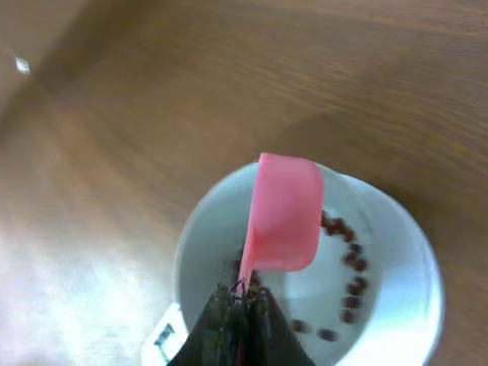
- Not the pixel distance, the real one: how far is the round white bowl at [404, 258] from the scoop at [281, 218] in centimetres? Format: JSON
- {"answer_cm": 11.1}
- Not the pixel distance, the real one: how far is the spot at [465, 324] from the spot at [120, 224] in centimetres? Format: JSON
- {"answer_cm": 33.7}
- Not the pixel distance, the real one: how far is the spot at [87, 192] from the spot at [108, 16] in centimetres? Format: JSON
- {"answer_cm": 42.2}
